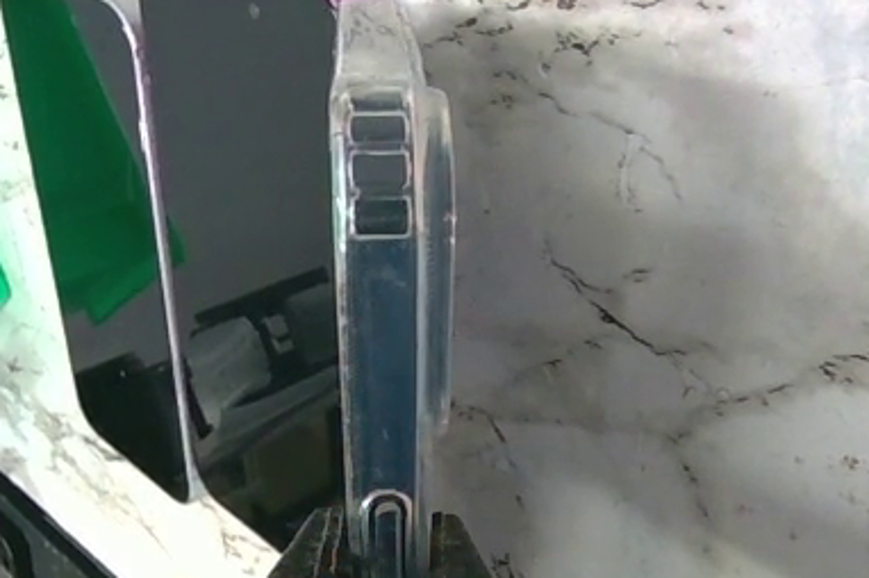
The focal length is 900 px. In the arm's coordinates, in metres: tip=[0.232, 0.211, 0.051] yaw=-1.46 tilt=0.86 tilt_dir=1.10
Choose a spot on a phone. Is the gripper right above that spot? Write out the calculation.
Phone: pixel (71, 26)
Going straight down, the gripper lands at: (536, 453)
Gap right in the picture ≈ -0.135 m
Gap up in the picture ≈ 0.076 m
Picture right, in the arm's axes = (cos(yaw), sin(yaw)) = (cos(-1.46), sin(-1.46)) = (0.111, -0.994)
Picture up, in the arm's axes = (-sin(yaw), cos(yaw)) = (0.994, 0.111)
Move = gap right × picture right + gap up × picture up = -0.135 × (0.111, -0.994) + 0.076 × (0.994, 0.111) = (0.061, 0.143) m
Target = tip + move = (0.232, 0.211) + (0.061, 0.143) = (0.293, 0.354) m
Length of the move = √(0.061² + 0.143²) = 0.155 m
Lined up (within 0.02 m)? 0.155 ≥ 0.02, so no
